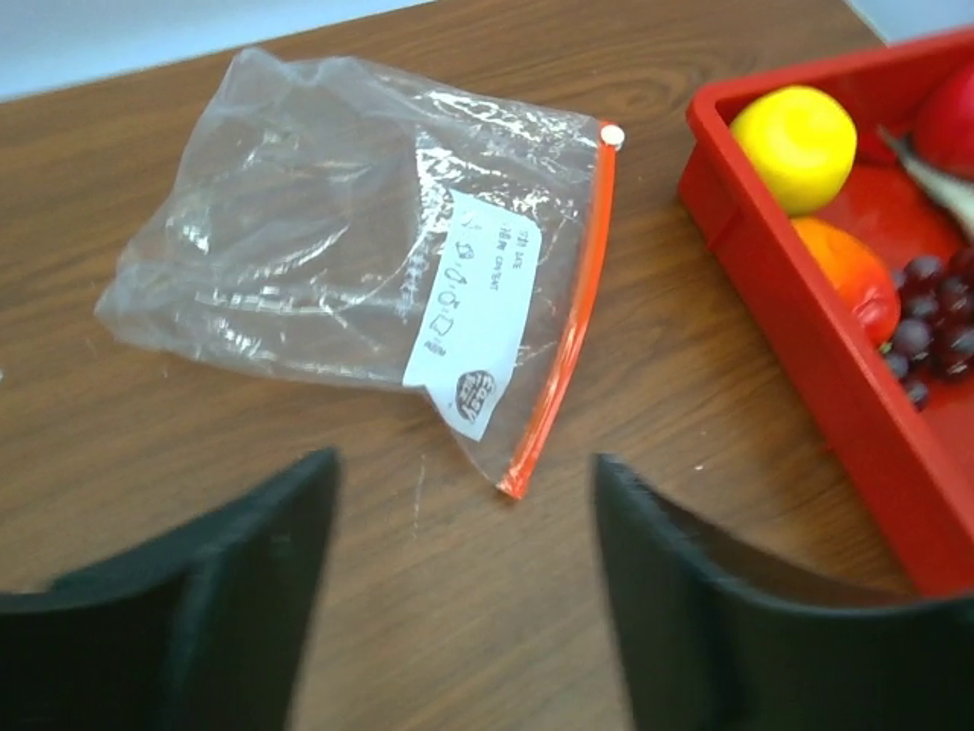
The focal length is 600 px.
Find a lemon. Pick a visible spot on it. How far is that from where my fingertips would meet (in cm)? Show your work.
Where the fingertips would meet: at (464, 468), depth ≈ 14.8 cm
Lemon: at (796, 133), depth ≈ 33.4 cm
Forward = object depth - fingertip depth = 33.4 - 14.8 = 18.6 cm
Right of the fingertips ≈ 17.9 cm
Down from the fingertips ≈ -15.9 cm
Straight-line distance = √(forward² + right² + down²) = √(18.6² + 17.9² + (-15.9)²) = 30.3 cm
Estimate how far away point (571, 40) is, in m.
0.476
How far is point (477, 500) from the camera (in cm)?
32.2
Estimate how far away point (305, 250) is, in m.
0.343
